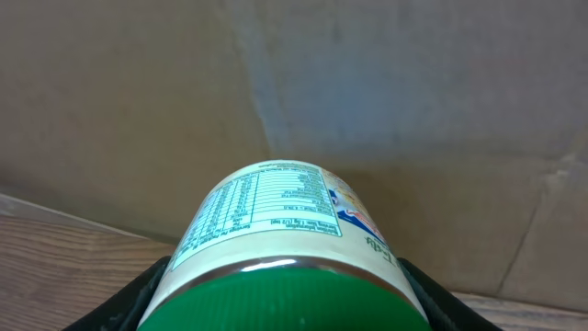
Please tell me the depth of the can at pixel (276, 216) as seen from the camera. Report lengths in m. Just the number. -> 0.078
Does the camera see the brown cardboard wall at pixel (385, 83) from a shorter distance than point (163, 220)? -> yes
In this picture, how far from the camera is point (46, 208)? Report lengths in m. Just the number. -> 0.402
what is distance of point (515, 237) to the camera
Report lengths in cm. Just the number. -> 17.0
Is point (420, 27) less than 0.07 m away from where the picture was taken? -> no
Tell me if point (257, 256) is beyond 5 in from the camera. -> no
